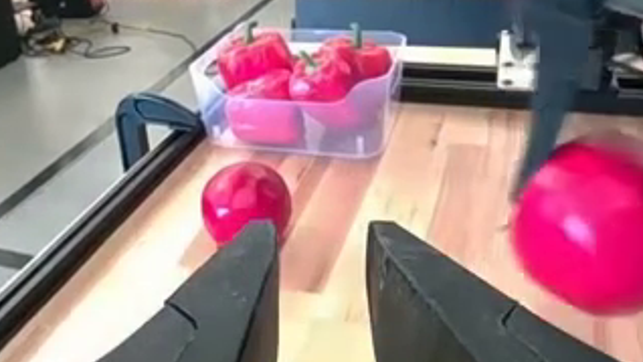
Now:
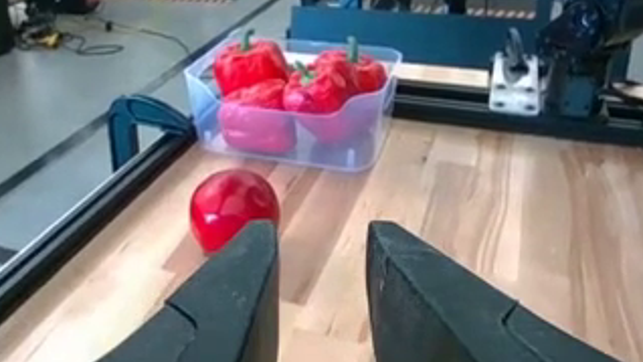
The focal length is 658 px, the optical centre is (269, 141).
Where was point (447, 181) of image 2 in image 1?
[459, 162]
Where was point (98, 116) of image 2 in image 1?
[108, 117]
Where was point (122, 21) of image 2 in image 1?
[127, 22]
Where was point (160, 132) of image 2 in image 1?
[169, 130]
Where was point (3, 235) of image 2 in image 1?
[22, 241]
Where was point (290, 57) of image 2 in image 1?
[294, 47]
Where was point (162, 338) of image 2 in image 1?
on the gripper
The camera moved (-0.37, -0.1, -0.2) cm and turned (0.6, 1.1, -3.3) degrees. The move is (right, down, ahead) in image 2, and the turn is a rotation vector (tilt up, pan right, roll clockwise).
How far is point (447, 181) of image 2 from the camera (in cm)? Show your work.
Same point in image 1: (459, 162)
Lens distortion: small
Without the rotation = (459, 162) rotated by (-0.6, -1.1, 3.3) degrees = (444, 179)
Disparity in x = 444 − 447 = -3 px, too small to triangulate
Estimated depth ≈ 59.6 cm
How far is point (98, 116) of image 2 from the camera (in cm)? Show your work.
Same point in image 1: (108, 117)
Lens distortion: small
Without the rotation = (108, 117) rotated by (-0.6, -1.1, 3.3) degrees = (96, 114)
Disparity in x = 96 − 98 = -2 px, too small to triangulate
Estimated depth ≈ 287.0 cm
